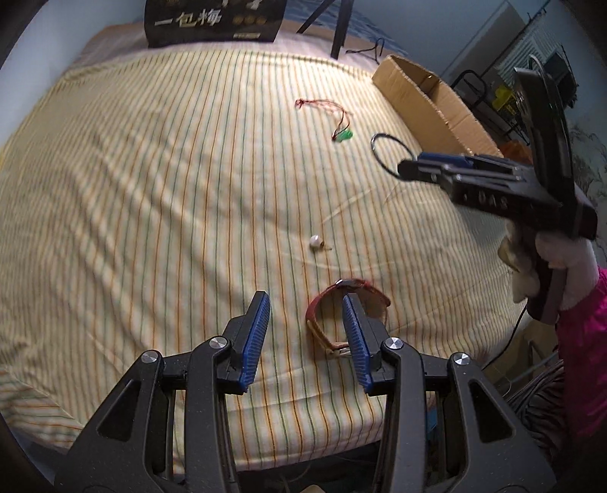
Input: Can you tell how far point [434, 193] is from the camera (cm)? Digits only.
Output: 25.8
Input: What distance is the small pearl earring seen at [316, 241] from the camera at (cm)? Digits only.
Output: 18.3
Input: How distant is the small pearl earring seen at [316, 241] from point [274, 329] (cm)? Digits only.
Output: 7.4
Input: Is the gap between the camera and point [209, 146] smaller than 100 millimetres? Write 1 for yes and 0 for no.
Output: 0
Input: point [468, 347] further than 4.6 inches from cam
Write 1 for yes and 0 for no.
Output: 1
